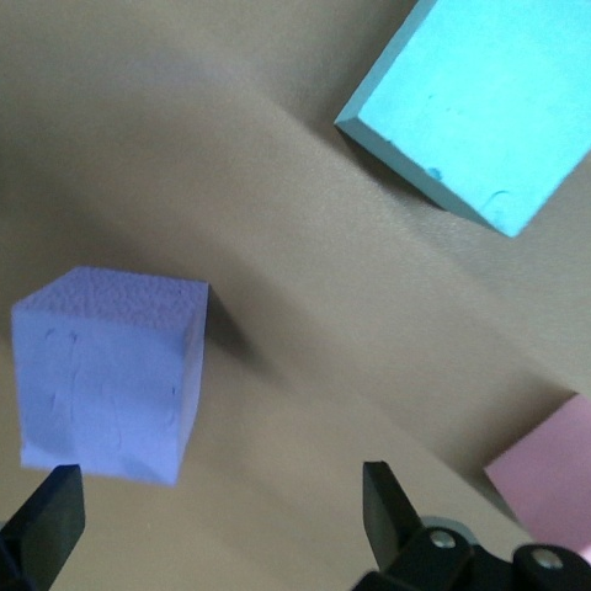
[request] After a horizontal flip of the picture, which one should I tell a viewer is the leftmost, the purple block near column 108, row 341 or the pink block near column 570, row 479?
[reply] the pink block
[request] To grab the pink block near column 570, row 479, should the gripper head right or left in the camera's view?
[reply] right
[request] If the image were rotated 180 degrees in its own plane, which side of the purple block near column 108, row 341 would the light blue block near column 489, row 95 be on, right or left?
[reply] left
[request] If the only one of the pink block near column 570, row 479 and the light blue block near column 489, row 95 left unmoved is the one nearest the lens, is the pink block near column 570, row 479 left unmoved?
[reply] no
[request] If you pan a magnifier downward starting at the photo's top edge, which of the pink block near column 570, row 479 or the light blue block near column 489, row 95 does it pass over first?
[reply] the light blue block
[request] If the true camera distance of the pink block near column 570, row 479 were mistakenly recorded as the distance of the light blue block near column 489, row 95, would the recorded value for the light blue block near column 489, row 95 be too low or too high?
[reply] too high
